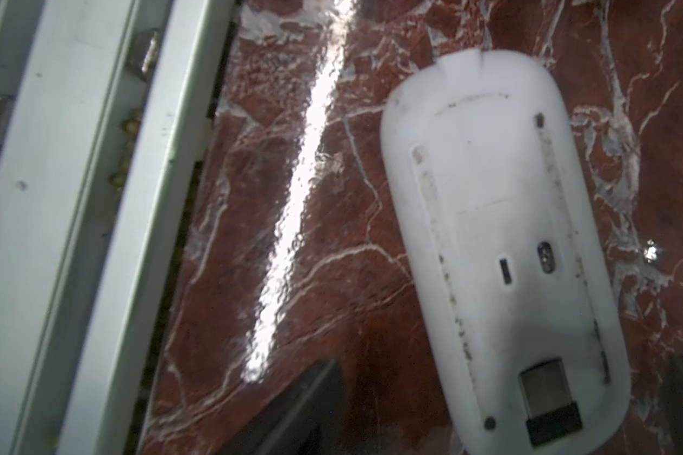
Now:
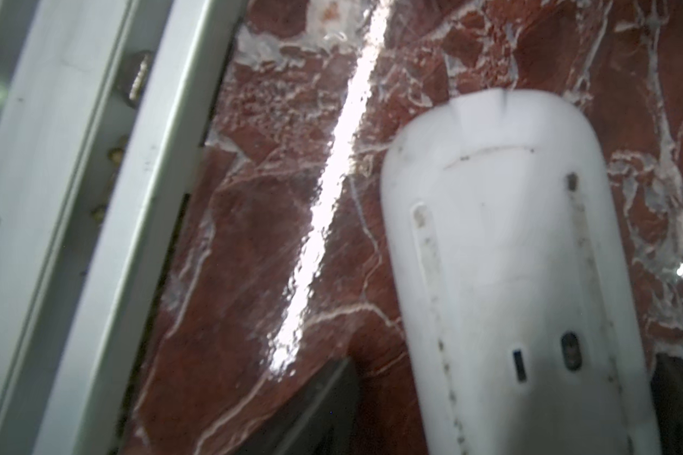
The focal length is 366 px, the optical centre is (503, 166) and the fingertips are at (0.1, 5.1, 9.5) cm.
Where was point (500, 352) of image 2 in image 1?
[489, 261]
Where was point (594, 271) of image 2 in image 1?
[561, 190]
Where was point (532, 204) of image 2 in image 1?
[509, 140]
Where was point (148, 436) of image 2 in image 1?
[179, 371]
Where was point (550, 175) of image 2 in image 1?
[522, 115]
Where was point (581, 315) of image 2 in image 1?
[552, 227]
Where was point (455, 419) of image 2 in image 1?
[455, 317]
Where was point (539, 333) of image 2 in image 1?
[520, 243]
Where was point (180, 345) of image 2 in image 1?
[204, 290]
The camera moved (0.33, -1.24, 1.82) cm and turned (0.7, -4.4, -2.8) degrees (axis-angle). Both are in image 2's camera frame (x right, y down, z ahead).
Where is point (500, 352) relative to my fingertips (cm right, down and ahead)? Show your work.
Same point in image 1: (489, 261)
Lens distortion: small
Corrected for the turn = (489, 261) rotated by (-0.7, 4.4, 2.8) degrees = (512, 266)
Shift in y = 266 − 352 = -86 px
Pixels from centre = 266 − 166 = 100 px
Depth = (focal length × move down − pixels from centre × move ahead) / shift = (366 × (-1.24) − 100 × 1.82) / (-86) = (-453.84 − 182) / (-86) = -635.84 / (-86) = 7.4 cm
Right of the camera ≈ -0.1 cm
Down from the camera ≈ 3.5 cm
From the fingertips = (right, down, depth) − fingertips = (-0.1, 3.5, 7.4) − (0.1, 5.1, 9.5) = (-0.2, -1.6, -2.1) cm
Would the fingertips close on that exact spot? no
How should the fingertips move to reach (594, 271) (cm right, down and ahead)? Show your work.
Same point in image 1: (561, 190)
Lens distortion: small
Corrected for the turn = (561, 190) rotated by (-0.7, 4.4, 2.8) degrees = (589, 198)
Shift in y = 198 − 271 = -73 px
Pixels from centre = 198 − 166 = 32 px
Depth = (focal length × move down − pixels from centre × move ahead) / shift = (366 × (-1.24) − 32 × 1.82) / (-73) = (-453.84 − 58.24) / (-73) = -512.08 / (-73) = 7.0 cm
Right of the camera = (x − centre x) × depth / focal length = (594 − 503) × 7.0 / 366 = 1.7 cm
Down from the camera = (y − centre y) × depth / focal length = (271 − 166) × 7.0 / 366 = 2.0 cm
From the fingertips = (right, down, depth) − fingertips = (1.7, 2.0, 7.0) − (0.1, 5.1, 9.5) = (1.6, -3.1, -2.5) cm
Would the fingertips close on that exact spot? no
